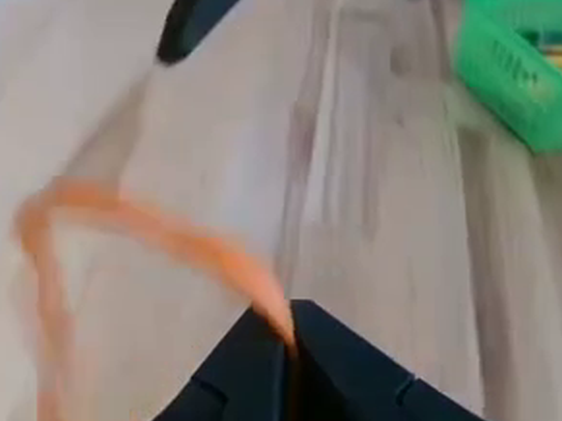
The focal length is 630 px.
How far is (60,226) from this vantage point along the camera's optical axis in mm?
286

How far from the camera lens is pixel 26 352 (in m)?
0.240

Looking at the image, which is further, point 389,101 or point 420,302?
point 389,101

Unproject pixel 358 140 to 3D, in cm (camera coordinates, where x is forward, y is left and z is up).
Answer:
(37.7, -4.5, 4.2)

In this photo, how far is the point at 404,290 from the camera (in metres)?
0.304

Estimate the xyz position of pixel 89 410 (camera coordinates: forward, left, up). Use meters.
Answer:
(0.231, 0.072, -0.076)

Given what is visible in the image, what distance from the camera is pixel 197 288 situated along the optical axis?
0.279 metres

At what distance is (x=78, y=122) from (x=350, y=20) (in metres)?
0.233

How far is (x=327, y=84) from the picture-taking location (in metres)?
0.411

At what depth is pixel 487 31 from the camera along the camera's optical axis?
1.326 ft

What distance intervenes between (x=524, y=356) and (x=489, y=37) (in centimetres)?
20.8

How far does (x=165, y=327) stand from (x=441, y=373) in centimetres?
12.1

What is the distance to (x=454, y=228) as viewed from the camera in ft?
1.119

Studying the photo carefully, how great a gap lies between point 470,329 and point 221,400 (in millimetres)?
250

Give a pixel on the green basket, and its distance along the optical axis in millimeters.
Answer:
(512, 60), 391 millimeters

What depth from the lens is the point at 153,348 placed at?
254 mm

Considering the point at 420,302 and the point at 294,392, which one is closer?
the point at 294,392

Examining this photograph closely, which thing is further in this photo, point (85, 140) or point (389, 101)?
point (389, 101)
